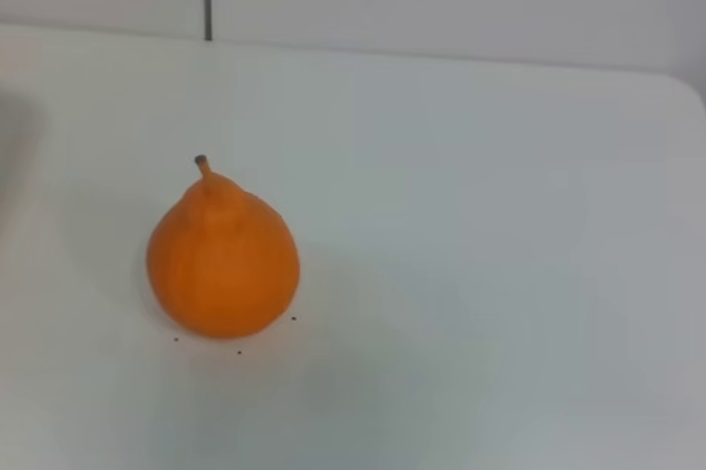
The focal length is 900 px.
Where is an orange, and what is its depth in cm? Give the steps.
Position in the image: (224, 262)
Edge pixels: (162, 218), (285, 311)
Size in the image = √((285 − 162)² + (311 − 218)²) = 154 px
True size ≈ 8.1 cm
Distance from the camera = focal length × true size / size in the image = 900 × 8.1 / 154 = 47.3 cm
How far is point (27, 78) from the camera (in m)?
0.665
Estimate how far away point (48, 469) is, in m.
0.439
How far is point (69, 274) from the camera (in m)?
0.529
